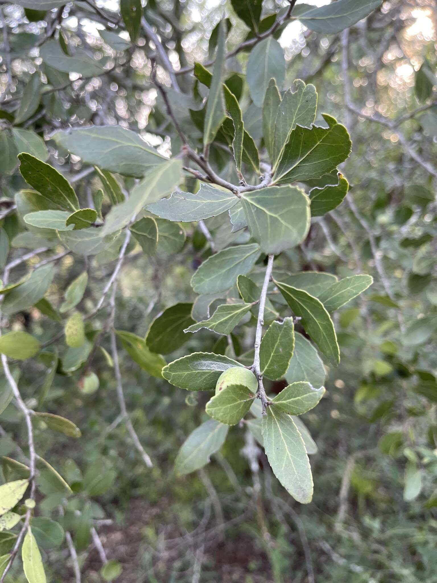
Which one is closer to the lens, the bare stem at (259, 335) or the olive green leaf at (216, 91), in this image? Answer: the olive green leaf
